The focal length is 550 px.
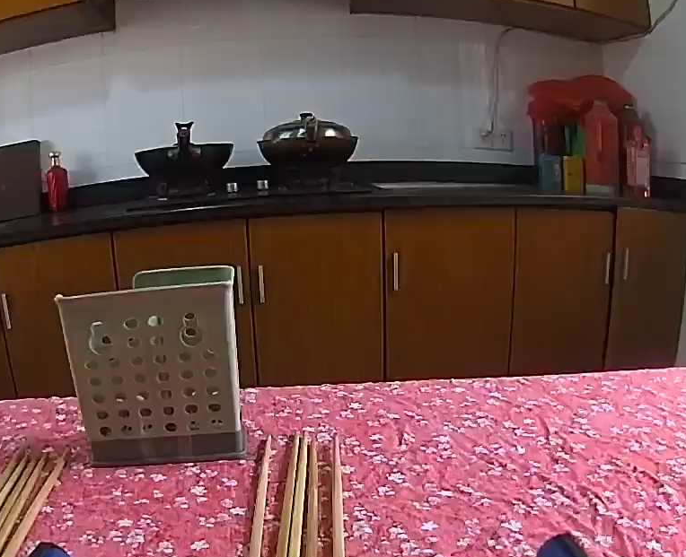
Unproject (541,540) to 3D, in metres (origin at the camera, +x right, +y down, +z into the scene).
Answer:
(0.132, 0.163, 0.313)

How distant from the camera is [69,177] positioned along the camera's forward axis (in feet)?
6.476

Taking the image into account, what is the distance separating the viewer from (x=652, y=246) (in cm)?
178.7

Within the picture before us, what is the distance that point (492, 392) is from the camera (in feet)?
1.857

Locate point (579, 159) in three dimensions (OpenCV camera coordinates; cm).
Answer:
(93.1, -50.4, 203.7)

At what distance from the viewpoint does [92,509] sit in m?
0.349

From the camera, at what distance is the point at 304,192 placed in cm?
168.7

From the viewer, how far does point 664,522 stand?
319 mm

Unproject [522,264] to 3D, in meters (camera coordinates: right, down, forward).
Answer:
(0.571, -0.060, 1.719)

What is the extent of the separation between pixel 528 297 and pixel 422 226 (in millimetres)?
432

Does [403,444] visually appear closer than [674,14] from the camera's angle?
Yes

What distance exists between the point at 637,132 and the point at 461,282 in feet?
3.120

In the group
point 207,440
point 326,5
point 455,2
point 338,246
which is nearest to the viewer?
point 207,440

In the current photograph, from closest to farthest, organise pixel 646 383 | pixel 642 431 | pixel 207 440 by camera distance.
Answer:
pixel 207 440, pixel 642 431, pixel 646 383

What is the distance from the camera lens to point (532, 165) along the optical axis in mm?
2282

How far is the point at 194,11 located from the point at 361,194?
107.3 centimetres

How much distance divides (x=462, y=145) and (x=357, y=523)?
2.067 meters

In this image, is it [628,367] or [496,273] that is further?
[628,367]

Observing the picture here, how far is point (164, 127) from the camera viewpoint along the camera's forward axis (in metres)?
2.013

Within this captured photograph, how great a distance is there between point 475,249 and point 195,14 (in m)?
1.386

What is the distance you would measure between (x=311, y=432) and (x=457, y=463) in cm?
13.4

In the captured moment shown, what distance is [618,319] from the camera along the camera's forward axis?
5.959 feet

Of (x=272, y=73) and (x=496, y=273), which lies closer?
(x=496, y=273)
